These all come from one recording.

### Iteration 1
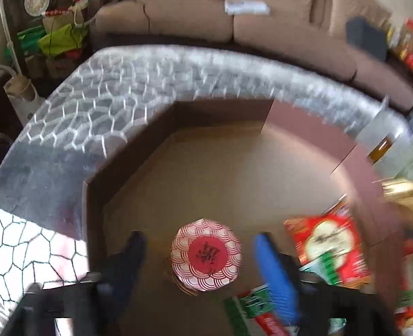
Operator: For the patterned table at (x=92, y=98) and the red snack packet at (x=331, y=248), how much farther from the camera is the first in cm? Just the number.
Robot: 12.9

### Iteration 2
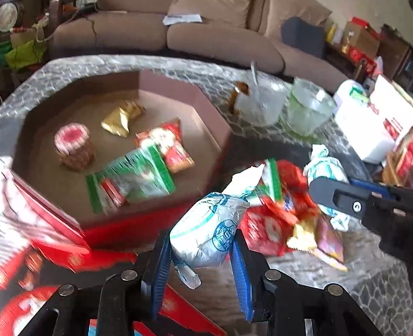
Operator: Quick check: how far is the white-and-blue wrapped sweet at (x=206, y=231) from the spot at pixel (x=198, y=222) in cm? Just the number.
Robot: 0.6
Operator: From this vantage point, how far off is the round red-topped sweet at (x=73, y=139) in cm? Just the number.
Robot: 20.3
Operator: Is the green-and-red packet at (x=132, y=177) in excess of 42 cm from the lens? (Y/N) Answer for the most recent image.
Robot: N
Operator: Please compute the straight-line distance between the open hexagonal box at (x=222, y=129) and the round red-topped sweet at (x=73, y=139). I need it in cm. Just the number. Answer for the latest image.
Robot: 18.0

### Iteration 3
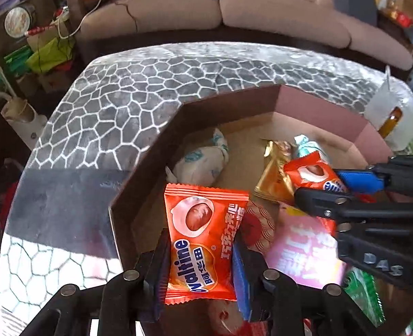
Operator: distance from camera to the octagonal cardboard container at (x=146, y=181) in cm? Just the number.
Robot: 15.6
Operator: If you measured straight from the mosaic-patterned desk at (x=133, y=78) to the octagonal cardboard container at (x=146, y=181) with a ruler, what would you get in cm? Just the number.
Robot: 23.6
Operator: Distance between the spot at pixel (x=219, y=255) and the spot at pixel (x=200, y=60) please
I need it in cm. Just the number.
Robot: 33.7
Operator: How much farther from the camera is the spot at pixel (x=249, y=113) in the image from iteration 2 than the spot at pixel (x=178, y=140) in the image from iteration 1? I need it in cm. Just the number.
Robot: 17.9
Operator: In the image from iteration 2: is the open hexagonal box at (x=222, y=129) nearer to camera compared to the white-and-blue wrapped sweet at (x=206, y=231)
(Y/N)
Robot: N

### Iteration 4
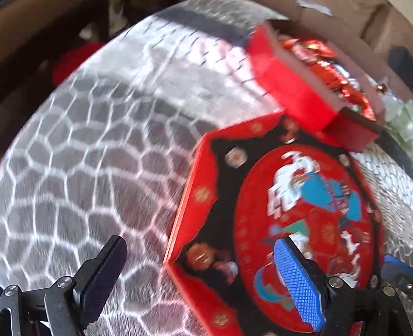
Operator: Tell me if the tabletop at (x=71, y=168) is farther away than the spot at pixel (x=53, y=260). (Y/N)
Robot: Y
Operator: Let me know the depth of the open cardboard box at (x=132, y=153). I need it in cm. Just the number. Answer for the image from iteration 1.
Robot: 15.5
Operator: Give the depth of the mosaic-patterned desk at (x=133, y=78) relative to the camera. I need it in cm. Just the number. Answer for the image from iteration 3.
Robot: 31.3
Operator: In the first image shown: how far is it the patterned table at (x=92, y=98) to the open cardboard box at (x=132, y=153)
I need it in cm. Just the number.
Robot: 18.8
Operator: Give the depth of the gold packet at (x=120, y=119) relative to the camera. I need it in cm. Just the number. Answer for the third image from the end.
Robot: 27.8
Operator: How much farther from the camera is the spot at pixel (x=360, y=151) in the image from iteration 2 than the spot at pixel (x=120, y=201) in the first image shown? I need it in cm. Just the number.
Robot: 28.4
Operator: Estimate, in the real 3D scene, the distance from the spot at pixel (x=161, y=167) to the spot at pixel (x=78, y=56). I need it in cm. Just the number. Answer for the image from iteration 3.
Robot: 111.4
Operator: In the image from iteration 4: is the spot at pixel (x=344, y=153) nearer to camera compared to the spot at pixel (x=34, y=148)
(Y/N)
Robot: N
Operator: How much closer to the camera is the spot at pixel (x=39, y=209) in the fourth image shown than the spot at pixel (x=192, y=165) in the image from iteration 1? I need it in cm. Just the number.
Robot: 6.4
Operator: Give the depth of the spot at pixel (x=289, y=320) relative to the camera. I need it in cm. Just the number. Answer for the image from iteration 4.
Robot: 12.2
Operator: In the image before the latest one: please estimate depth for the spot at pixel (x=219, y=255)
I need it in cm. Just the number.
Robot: 9.9
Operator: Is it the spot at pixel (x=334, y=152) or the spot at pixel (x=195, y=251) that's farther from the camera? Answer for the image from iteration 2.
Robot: spot at pixel (x=334, y=152)
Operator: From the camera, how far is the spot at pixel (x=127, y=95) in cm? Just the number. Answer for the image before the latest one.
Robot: 28.8
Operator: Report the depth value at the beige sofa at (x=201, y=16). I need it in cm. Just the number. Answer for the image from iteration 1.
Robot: 72.0
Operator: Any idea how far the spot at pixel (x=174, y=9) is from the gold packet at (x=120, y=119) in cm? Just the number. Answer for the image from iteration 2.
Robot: 128.0
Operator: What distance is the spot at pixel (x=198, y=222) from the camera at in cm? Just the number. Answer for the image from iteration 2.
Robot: 10.0
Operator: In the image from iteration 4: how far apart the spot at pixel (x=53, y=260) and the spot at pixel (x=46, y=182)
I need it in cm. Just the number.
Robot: 6.9
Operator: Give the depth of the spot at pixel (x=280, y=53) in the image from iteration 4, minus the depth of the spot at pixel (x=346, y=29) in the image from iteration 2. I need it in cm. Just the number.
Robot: -121.0
